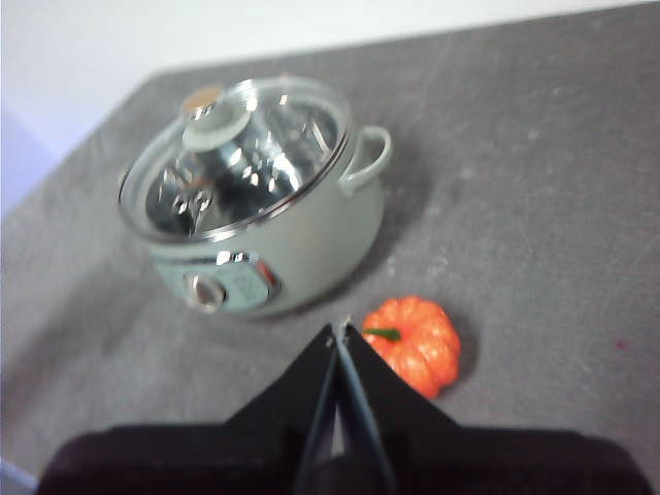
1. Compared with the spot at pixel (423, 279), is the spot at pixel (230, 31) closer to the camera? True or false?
False
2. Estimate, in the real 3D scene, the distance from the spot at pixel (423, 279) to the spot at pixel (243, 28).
~69.3 cm
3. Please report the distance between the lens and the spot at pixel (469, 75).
~64.9 cm
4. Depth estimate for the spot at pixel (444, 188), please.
~52.4 cm
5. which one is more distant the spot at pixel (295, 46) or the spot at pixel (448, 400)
The spot at pixel (295, 46)
